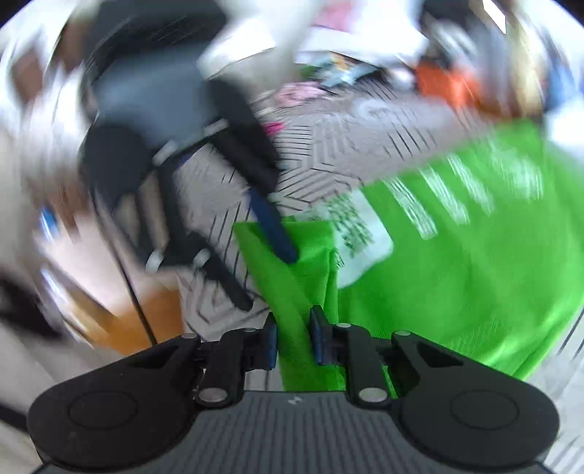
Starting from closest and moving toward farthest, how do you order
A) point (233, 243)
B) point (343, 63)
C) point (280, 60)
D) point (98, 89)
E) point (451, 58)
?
1. point (98, 89)
2. point (233, 243)
3. point (451, 58)
4. point (343, 63)
5. point (280, 60)

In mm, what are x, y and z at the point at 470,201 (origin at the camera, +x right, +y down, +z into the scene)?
(134, -37, 172)

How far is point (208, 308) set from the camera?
8.42 inches

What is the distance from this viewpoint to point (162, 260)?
0.446ft

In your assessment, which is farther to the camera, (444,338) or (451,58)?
(451,58)

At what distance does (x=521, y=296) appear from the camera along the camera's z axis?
11.9cm

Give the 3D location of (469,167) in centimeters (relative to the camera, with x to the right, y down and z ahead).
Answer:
(15.2, -7.3, 19.1)

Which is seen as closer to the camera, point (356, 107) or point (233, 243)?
point (233, 243)

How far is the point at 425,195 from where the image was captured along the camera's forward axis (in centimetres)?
18.8

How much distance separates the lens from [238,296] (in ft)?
0.54

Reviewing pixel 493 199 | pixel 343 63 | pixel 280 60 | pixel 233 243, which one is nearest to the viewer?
pixel 493 199

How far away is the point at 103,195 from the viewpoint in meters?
0.11

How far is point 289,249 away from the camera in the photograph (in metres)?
0.19

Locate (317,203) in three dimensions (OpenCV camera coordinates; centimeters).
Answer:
(2.3, -4.7, 26.2)

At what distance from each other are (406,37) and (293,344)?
1.463 ft

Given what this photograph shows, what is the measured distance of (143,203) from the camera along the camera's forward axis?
0.13m

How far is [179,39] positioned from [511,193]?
251 millimetres

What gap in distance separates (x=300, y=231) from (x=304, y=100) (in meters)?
0.40

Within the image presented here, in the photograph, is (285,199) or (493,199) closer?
(493,199)

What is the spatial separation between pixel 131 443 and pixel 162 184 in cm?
13.1

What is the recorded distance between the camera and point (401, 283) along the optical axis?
0.16 m

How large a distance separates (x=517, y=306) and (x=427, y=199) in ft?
0.34

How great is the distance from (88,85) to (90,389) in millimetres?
137
